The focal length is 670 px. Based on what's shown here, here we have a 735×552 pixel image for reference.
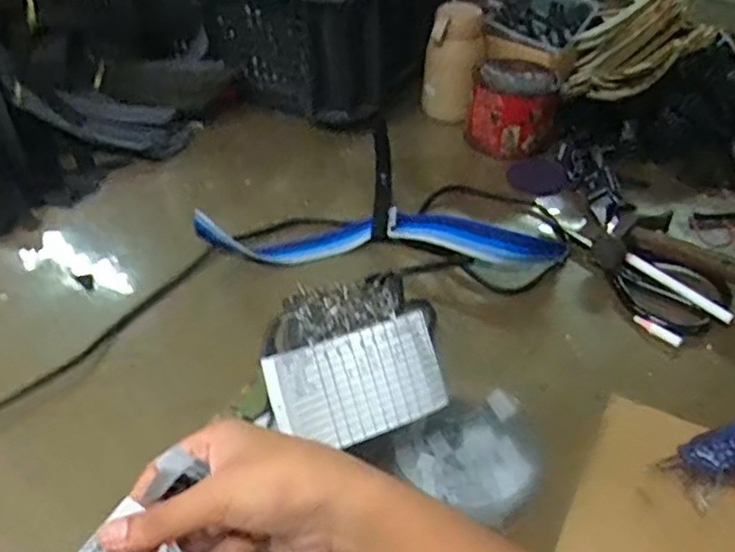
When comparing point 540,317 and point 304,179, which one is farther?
point 304,179

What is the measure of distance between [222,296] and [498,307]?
242mm

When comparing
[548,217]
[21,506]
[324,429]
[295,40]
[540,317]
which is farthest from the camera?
[295,40]

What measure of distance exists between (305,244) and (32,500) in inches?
12.38

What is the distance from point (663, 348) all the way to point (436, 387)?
0.249 m

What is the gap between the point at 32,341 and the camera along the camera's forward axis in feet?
1.818

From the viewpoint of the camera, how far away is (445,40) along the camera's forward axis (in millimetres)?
819

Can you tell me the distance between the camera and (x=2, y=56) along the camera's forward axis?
28.80 inches

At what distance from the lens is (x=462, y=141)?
2.809ft

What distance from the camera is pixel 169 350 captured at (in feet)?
1.760

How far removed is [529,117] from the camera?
31.34 inches

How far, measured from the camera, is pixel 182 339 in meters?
0.546

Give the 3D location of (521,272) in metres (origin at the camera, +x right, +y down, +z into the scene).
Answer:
(0.140, -0.003, 0.603)

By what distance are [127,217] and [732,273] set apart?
0.577 m

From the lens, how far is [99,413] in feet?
1.615

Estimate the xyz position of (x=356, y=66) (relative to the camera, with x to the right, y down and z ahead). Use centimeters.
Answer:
(-1.4, -25.5, 82.5)

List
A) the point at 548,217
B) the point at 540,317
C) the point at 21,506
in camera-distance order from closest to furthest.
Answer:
the point at 21,506 < the point at 540,317 < the point at 548,217

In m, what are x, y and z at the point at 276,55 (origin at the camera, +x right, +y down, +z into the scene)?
(-0.111, -0.270, 0.834)

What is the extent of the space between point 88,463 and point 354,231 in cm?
31.8

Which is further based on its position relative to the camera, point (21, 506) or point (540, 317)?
point (540, 317)

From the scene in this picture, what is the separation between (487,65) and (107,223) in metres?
0.479

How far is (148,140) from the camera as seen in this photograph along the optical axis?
0.785m

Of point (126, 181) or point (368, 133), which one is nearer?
point (126, 181)
